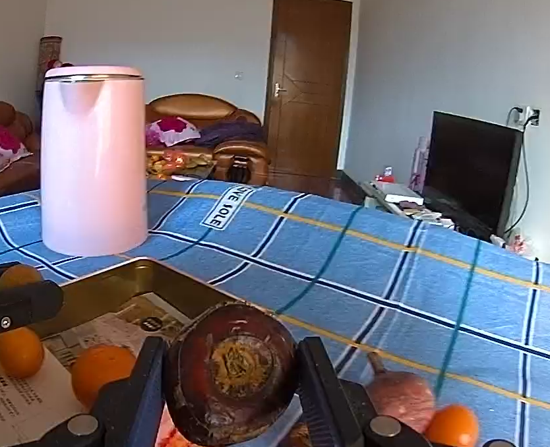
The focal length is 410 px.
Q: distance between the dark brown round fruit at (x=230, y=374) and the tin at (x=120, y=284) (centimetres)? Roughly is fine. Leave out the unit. 25
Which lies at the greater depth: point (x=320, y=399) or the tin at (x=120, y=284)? tin at (x=120, y=284)
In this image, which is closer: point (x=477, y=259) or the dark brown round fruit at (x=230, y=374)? dark brown round fruit at (x=230, y=374)
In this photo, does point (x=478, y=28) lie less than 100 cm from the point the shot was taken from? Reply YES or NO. NO
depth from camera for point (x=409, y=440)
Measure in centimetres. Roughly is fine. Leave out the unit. 7
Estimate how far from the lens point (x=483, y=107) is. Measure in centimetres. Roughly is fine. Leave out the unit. 185
